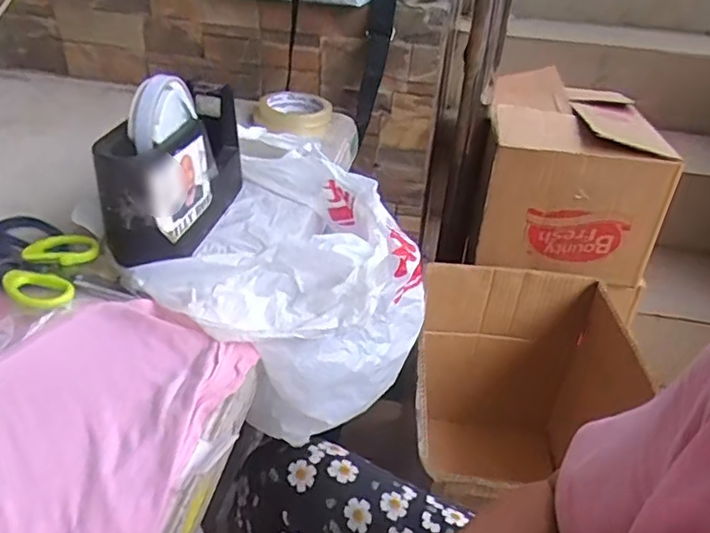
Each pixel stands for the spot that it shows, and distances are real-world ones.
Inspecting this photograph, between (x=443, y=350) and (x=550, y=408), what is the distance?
0.218 meters

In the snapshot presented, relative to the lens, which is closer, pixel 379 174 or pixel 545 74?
pixel 379 174

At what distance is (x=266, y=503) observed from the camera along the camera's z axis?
1.471 feet

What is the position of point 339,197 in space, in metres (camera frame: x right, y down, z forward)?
(-0.015, -0.069, 0.576)

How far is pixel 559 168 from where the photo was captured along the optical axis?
31.86 inches

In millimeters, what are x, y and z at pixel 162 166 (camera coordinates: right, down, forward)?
(-148, -77, 438)

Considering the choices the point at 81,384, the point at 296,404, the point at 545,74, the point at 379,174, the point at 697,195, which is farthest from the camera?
the point at 697,195

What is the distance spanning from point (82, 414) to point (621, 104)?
3.159 feet

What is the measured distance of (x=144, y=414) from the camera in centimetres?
34.3

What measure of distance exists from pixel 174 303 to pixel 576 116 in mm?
728

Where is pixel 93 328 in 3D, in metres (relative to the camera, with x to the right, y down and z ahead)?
(-0.181, 0.043, 0.394)

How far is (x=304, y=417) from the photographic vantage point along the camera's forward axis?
0.436 metres

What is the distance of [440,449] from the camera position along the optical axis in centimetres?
99.3

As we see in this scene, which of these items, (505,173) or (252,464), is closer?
(252,464)

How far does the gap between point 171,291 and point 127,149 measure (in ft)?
0.379

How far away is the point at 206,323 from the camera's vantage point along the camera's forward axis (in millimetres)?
390

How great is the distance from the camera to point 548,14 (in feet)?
6.036

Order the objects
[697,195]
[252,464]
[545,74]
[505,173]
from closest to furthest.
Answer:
[252,464] < [505,173] < [545,74] < [697,195]

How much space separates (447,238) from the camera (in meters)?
1.239

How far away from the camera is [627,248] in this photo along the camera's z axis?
863mm

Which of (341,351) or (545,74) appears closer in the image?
(341,351)

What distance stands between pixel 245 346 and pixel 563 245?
619 mm

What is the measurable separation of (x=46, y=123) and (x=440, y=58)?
1.719 feet
